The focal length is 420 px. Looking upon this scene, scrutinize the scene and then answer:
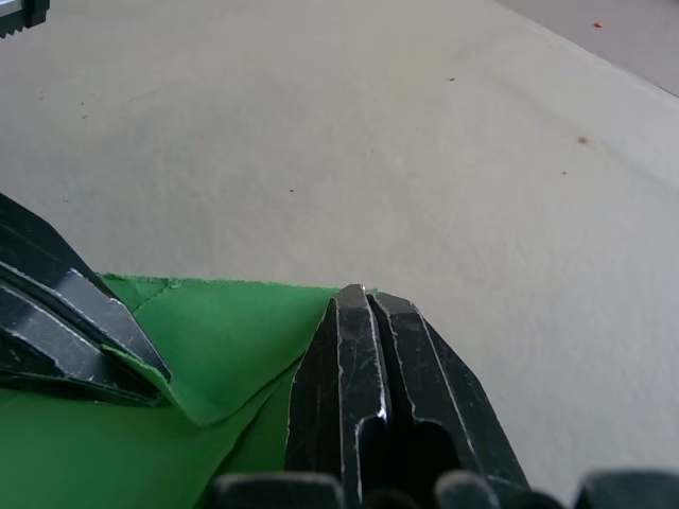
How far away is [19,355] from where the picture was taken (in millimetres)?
78

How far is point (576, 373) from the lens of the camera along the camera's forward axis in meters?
0.10

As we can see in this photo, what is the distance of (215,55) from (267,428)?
0.500ft

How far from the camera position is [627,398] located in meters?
0.10

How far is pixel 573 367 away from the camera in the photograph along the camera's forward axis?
10.2cm

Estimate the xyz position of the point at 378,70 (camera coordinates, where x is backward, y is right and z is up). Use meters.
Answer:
(-0.169, 0.016, 0.074)

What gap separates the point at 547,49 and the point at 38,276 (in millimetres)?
214

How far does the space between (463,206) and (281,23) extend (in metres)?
0.13

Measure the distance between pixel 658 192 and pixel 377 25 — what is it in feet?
0.44

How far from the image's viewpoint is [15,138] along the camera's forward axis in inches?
5.50

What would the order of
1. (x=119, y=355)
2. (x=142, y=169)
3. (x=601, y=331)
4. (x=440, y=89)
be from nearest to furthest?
(x=119, y=355) < (x=601, y=331) < (x=142, y=169) < (x=440, y=89)

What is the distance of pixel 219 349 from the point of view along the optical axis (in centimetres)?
9.8

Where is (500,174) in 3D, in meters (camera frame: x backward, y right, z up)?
(-0.139, 0.054, 0.026)

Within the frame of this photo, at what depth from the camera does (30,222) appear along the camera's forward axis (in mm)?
85

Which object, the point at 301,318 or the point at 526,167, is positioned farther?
the point at 526,167

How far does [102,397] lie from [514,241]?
4.48 inches

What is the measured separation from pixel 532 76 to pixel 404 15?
0.07 meters

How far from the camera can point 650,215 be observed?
0.13 meters

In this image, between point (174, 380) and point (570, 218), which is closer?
point (174, 380)

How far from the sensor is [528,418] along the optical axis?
0.309 feet

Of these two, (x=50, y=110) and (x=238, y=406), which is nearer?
(x=238, y=406)

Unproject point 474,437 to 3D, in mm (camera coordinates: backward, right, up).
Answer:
(-57, 19, -26)

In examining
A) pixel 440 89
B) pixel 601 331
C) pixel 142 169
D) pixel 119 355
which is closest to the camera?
pixel 119 355
